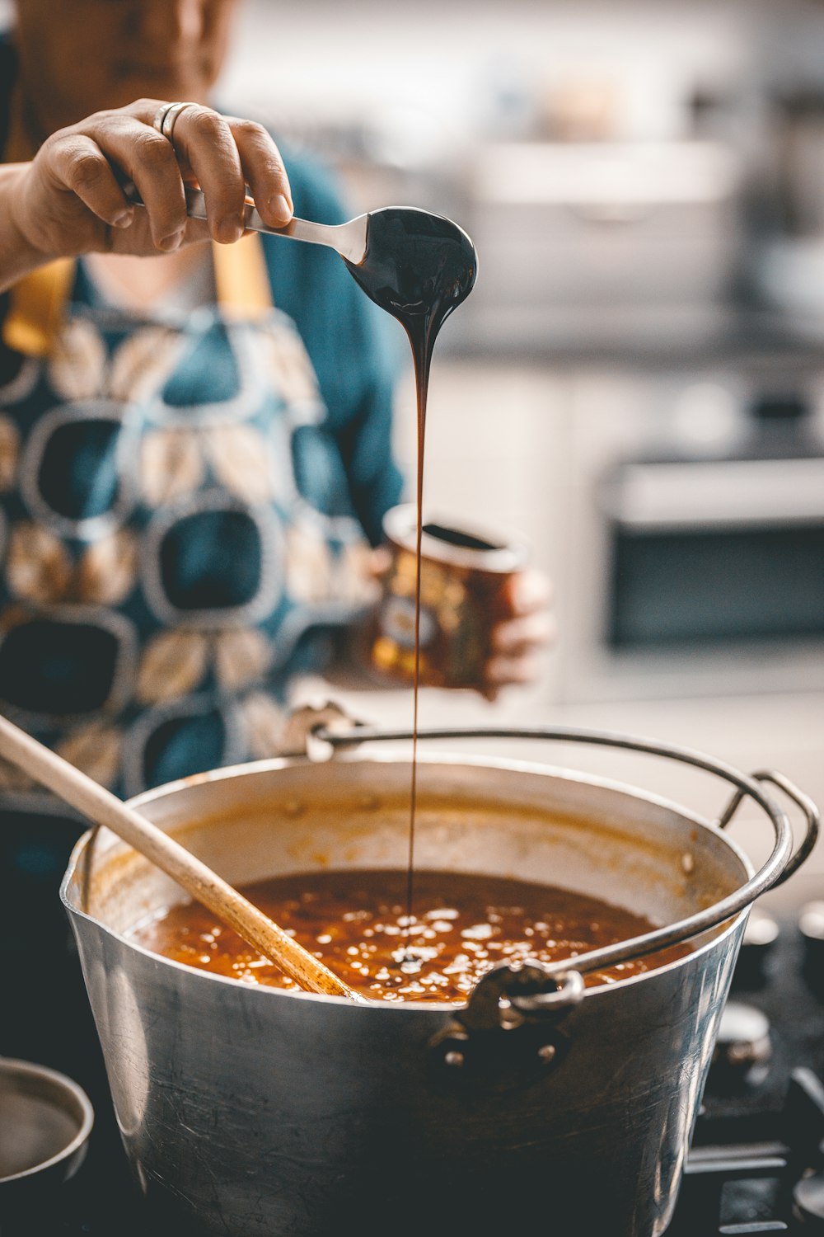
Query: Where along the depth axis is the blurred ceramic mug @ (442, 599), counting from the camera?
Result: Roughly 45.6 inches.
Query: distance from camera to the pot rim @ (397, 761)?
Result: Close to 41.1 inches.
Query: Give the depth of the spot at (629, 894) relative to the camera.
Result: About 40.7 inches from the camera.
